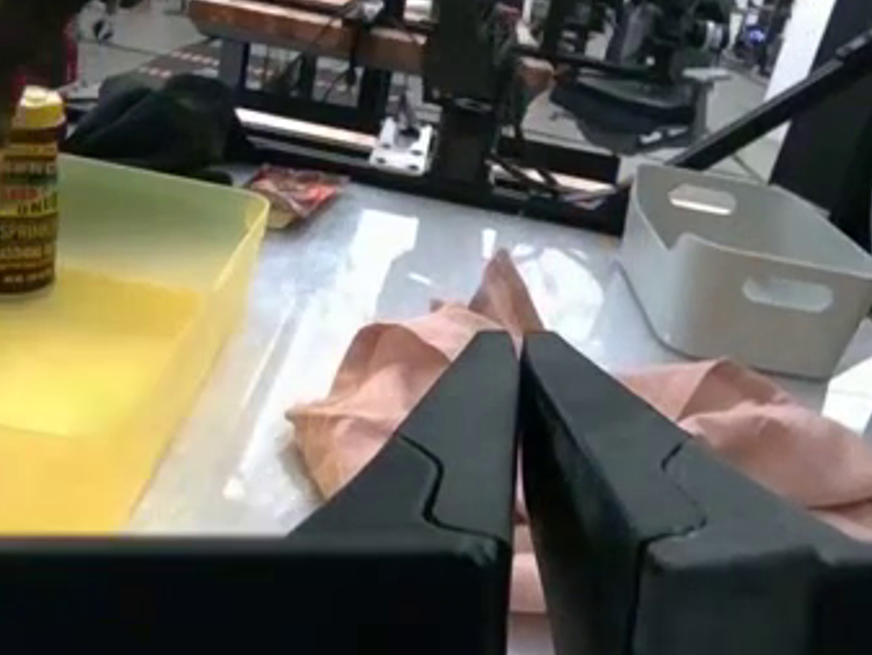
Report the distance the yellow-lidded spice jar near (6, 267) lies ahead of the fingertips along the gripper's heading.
~329 millimetres
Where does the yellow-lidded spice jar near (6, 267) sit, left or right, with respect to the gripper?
Left
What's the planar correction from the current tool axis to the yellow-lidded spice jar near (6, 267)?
Left 254 millimetres, down 123 millimetres
